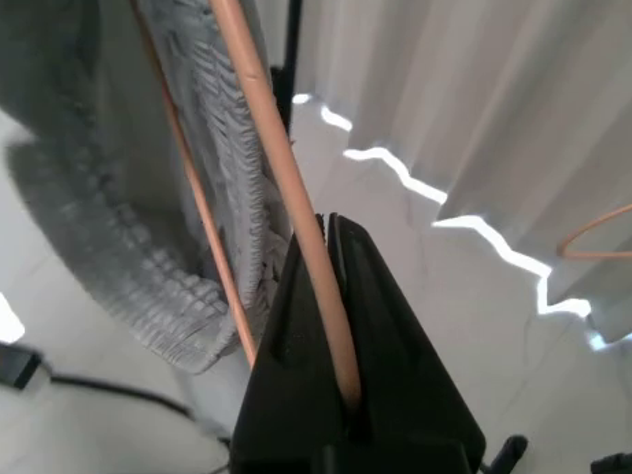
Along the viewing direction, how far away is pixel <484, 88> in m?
approximately 1.20m
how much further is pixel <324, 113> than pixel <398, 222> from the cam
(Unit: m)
approximately 0.25m
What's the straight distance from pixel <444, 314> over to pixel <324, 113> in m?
approximately 0.89m
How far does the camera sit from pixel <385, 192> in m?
approximately 1.54m
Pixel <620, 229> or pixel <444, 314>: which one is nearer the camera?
pixel <620, 229>
